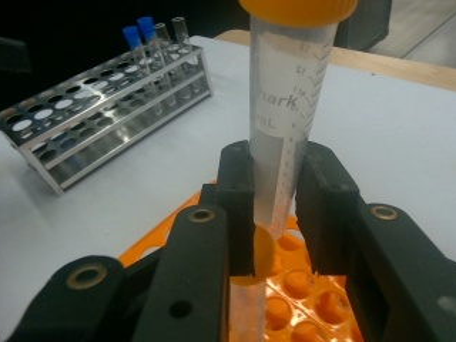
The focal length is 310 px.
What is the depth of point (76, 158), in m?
0.351
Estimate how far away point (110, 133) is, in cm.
37.1
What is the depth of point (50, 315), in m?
0.049
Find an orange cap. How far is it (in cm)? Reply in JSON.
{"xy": [292, 17], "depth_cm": 5.7}
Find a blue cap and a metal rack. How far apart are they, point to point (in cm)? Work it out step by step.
Blue cap: pixel (131, 32), depth ≈ 34.5 cm
Metal rack: pixel (74, 124), depth ≈ 35.4 cm
Difference across the image ≈ 12.4 cm
Depth difference = 35.4 − 34.5 = 0.9 cm
Total distance = √(difference across the image² + depth difference²) = √(12.4² + 0.9²) = 12.4 cm
